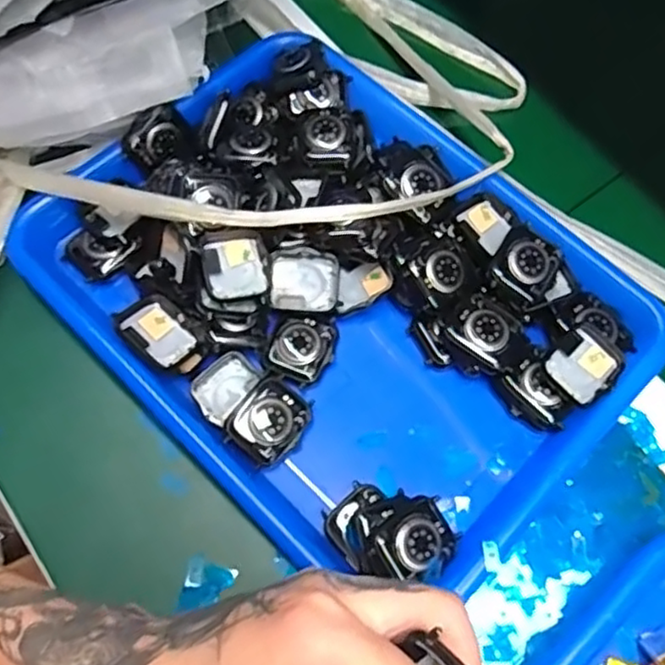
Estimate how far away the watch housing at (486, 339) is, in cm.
38.3
